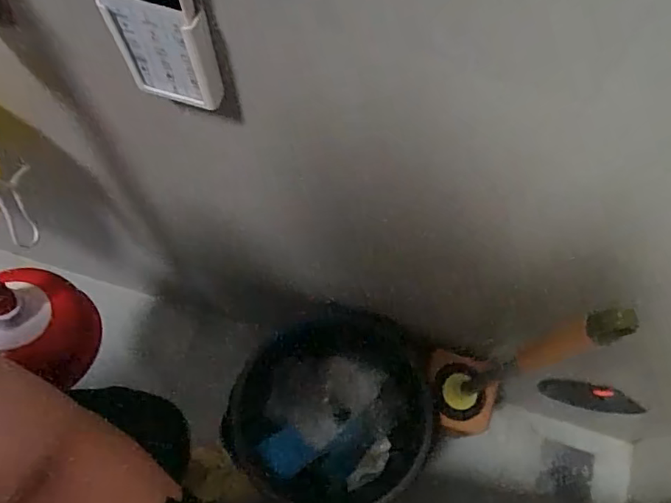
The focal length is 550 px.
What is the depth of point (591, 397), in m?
0.790
